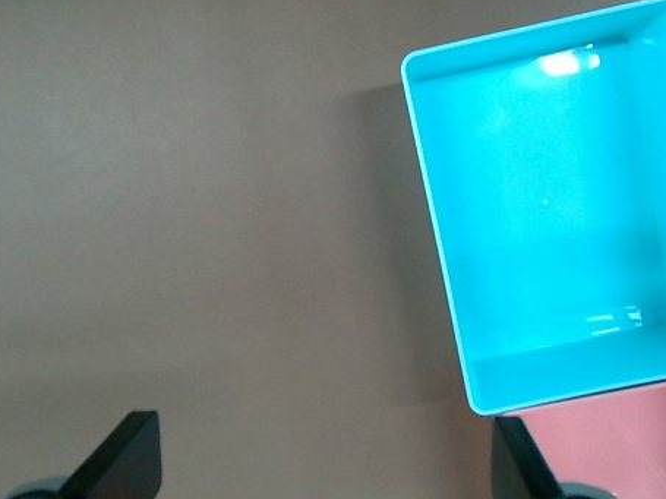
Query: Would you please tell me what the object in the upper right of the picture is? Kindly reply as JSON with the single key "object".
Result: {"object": "open plastic container"}
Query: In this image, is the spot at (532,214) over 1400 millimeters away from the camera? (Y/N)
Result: N
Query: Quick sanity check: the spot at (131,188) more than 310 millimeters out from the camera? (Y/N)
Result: Y
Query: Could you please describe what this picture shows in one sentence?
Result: An empty bright blue plastic container sits on a plain brownish-grey surface, with part of a pink object beneath or beside it and two black gripper fingers at the bottom edge.
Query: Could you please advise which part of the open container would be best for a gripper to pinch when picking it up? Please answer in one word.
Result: Rim
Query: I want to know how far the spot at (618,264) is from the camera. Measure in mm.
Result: Roughly 565 millimeters.
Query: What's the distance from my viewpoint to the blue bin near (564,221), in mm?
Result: Estimated at 564 millimeters.
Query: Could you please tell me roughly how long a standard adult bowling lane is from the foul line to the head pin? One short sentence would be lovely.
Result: It is 60 feet, or about 18.3 metres, long.
